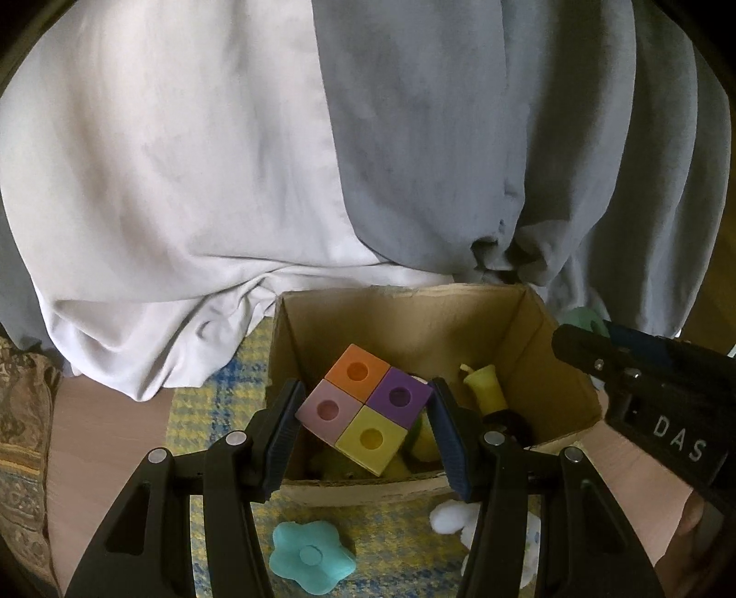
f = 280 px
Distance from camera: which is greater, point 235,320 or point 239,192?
Point 235,320
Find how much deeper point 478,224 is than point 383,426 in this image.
7.7 inches
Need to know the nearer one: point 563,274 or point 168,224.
Point 168,224
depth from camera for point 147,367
10.6 inches
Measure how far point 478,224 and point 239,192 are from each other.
10.0 inches
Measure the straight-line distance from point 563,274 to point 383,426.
16.0 inches
